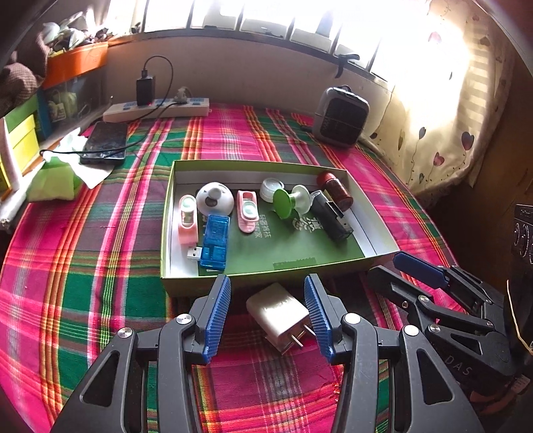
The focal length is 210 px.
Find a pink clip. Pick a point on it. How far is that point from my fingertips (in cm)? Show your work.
Where the fingertips would meet: at (265, 279), depth ≈ 13.1 cm
Pink clip: at (247, 200), depth ≈ 21.6 cm
Forward = object depth − fingertip depth = 21.6 − 13.1 = 8.5 cm
Right of the fingertips ≈ -2.0 cm
Down from the fingertips ≈ -6.2 cm
Distance = √(forward² + right² + down²) = √(8.5² + (-2.0)² + (-6.2)²) = 10.7 cm
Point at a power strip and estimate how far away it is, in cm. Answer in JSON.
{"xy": [125, 112], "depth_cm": 31.4}
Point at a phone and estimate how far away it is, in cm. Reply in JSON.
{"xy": [108, 136], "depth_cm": 24.8}
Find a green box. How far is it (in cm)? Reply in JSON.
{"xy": [304, 251], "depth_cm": 21.1}
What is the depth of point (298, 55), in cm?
41.9
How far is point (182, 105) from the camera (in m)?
0.363
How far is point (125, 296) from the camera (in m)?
0.137
